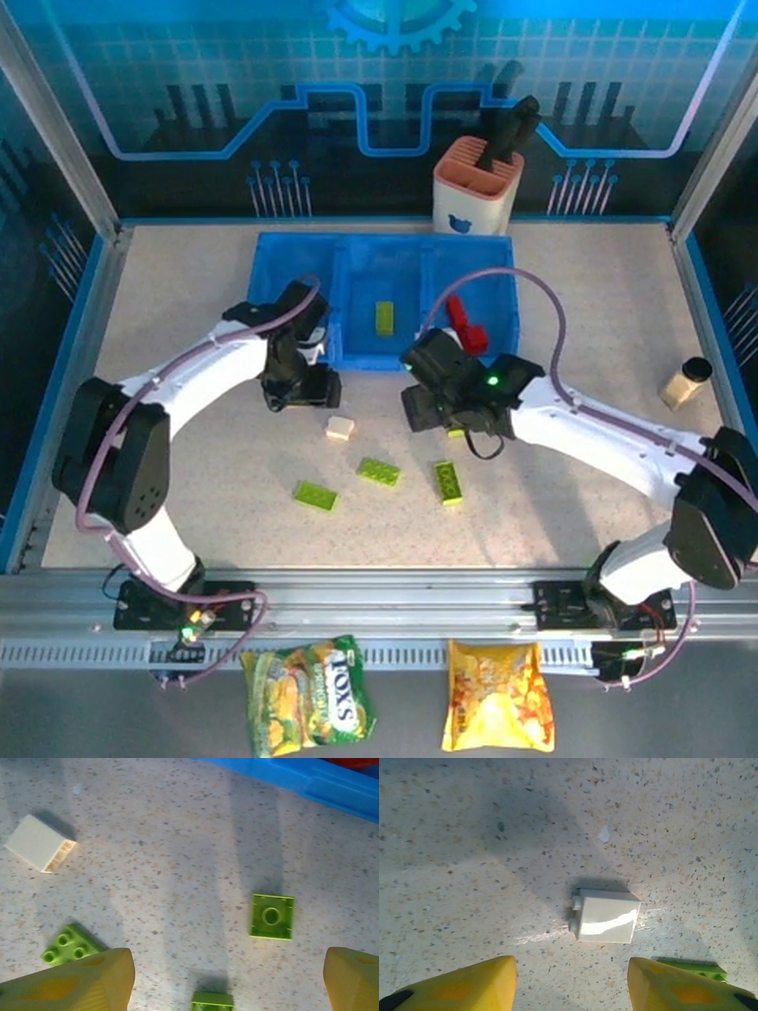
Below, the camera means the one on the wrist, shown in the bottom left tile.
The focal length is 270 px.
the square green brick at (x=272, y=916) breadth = 3.2 cm
